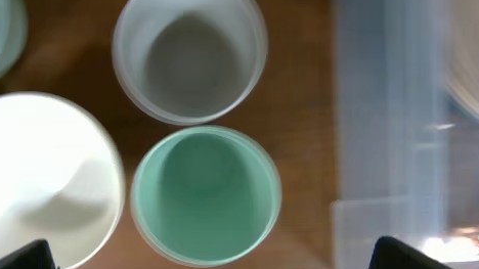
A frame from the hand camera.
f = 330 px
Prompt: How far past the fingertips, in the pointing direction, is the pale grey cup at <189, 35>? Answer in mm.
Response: about 186 mm

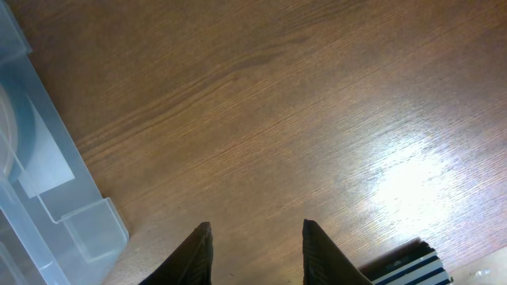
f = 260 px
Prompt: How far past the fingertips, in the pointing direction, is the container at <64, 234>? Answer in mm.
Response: about 193 mm

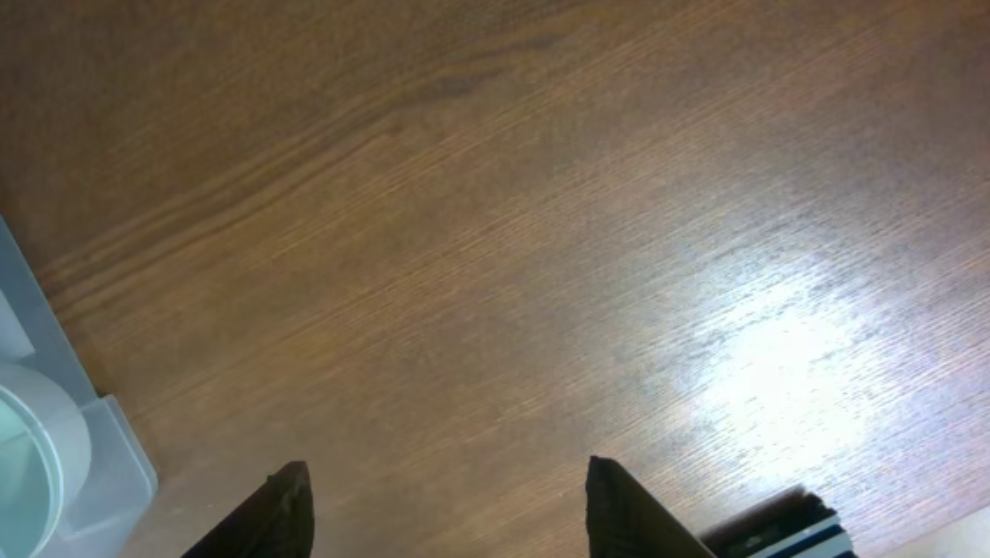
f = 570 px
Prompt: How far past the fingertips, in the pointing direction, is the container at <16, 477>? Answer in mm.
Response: about 181 mm

